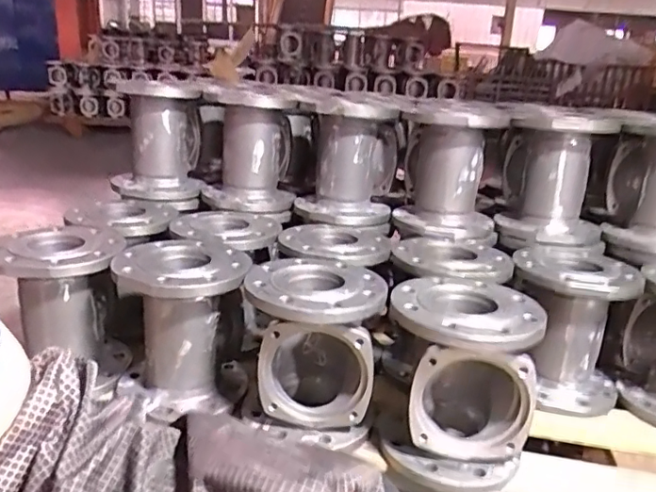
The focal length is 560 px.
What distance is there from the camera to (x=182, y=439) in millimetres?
277

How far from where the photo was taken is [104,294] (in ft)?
2.93

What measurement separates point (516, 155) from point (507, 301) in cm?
41.0

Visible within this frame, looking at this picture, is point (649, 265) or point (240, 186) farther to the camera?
point (240, 186)

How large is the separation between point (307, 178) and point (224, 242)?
0.42m

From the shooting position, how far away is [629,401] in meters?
0.88

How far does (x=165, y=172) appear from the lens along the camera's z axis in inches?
43.50

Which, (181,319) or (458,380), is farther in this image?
(458,380)

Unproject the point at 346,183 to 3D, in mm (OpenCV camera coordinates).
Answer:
(34, -117, 1039)

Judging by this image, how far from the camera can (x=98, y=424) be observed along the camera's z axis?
0.27 meters

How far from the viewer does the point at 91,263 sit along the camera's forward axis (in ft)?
2.53

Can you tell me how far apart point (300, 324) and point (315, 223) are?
35.7cm

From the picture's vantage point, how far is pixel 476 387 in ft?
2.79

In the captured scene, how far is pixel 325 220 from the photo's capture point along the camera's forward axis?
1035 mm

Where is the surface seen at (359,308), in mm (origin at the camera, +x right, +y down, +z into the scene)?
(39, 77, 683)

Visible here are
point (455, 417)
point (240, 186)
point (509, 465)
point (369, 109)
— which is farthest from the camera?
point (240, 186)

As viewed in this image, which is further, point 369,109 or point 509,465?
point 369,109

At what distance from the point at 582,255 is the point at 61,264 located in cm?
82.8

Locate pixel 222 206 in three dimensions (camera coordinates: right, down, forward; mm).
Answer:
(-202, -75, 1067)

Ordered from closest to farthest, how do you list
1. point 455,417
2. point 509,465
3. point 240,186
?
point 509,465 → point 455,417 → point 240,186

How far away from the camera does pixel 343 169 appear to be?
3.343ft

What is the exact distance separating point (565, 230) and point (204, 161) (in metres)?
0.76

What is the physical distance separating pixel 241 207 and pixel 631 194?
0.73 m
